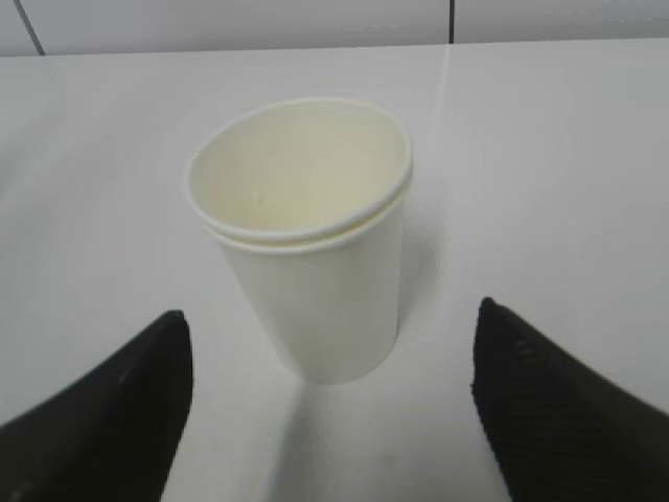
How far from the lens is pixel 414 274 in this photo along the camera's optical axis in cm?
23.8

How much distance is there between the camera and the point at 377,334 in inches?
7.53

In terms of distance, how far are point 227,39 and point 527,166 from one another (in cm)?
31.6

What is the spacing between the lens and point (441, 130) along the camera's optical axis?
1.060ft

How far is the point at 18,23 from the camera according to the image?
1.695ft

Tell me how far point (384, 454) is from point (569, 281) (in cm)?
11.0

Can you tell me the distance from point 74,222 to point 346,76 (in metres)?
0.217

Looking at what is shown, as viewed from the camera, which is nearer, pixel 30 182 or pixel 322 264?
pixel 322 264

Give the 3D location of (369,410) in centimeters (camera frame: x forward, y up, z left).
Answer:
(19.2, -6.7, -1.2)

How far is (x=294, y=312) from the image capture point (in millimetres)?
168

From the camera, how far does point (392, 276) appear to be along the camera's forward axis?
0.182m

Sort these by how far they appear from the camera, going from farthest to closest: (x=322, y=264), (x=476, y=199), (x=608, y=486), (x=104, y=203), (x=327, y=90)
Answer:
(x=327, y=90) → (x=104, y=203) → (x=476, y=199) → (x=322, y=264) → (x=608, y=486)

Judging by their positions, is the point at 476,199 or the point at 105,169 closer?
the point at 476,199

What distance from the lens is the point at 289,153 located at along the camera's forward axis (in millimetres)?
196

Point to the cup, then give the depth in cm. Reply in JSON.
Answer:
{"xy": [308, 241], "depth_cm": 14.4}

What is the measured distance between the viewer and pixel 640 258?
227 millimetres

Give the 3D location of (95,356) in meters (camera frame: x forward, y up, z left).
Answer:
(0.229, -0.055, 0.107)
